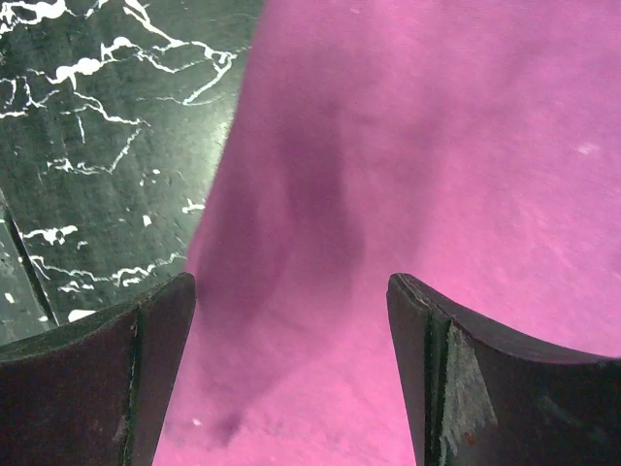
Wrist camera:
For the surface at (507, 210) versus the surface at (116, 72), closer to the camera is the surface at (507, 210).
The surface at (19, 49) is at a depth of 22 centimetres.
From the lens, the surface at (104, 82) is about 22 centimetres away.
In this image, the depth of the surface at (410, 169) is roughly 18 centimetres.
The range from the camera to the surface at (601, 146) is 16 centimetres.
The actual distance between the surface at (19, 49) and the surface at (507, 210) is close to 28 centimetres.
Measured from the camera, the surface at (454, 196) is 18 centimetres away.
